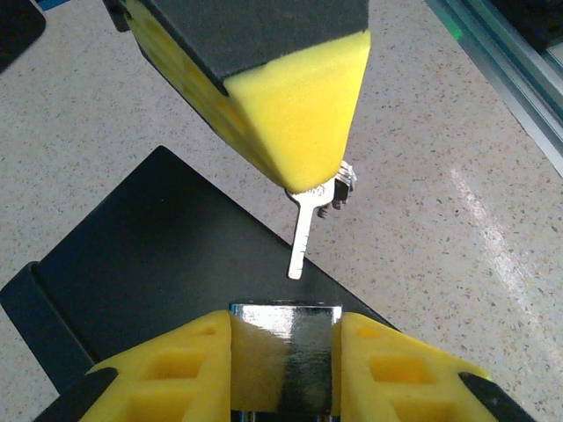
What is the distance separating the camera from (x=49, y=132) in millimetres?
405

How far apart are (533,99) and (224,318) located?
1.190ft

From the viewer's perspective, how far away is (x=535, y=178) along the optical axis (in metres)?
0.28

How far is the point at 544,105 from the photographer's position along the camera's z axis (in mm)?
312

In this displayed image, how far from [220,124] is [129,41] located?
428 millimetres

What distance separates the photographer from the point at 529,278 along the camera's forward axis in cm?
25.5

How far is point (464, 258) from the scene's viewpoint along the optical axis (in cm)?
26.9

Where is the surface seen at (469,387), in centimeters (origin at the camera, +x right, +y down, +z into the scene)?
(3.2, 3.0, 5.8)

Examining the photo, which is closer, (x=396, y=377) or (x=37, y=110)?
(x=396, y=377)

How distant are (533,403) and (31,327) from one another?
0.961ft

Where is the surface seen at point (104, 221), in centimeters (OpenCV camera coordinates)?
(-6.7, 0.4, 12.9)

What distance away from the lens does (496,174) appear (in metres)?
0.29

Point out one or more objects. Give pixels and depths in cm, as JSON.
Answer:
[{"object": "thin key", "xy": [301, 237], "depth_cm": 9.5}, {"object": "small silvery padlock", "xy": [284, 357], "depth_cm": 8.3}]

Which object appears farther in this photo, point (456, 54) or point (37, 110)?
point (37, 110)

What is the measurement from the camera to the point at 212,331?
0.265 ft

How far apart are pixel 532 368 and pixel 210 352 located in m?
0.26

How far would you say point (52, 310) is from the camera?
0.12 m

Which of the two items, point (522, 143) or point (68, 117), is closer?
point (522, 143)
